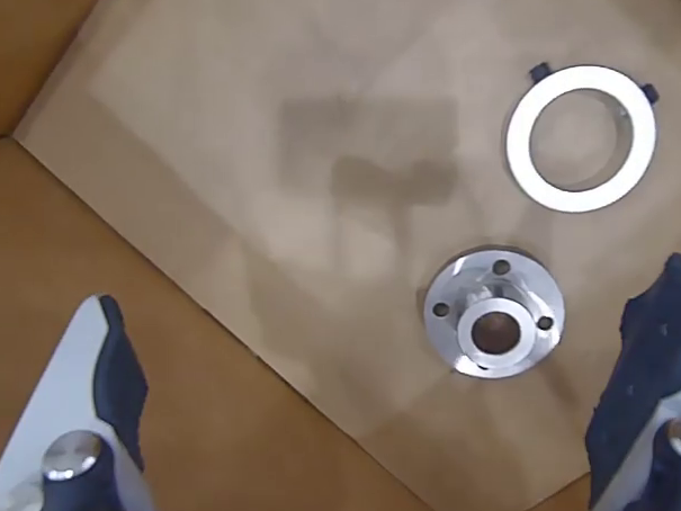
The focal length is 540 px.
How about the round metal flange at (618, 87), does it exceed 3 cm across? Write 1 for yes and 0 for no.
1

Is the silver flanged hub at (493, 310) farther from the camera than the round metal flange at (618, 87), or is it the other way around?
the silver flanged hub

Distance from the round metal flange at (618, 87) to the silver flanged hub at (493, 310)?
about 9.1 cm

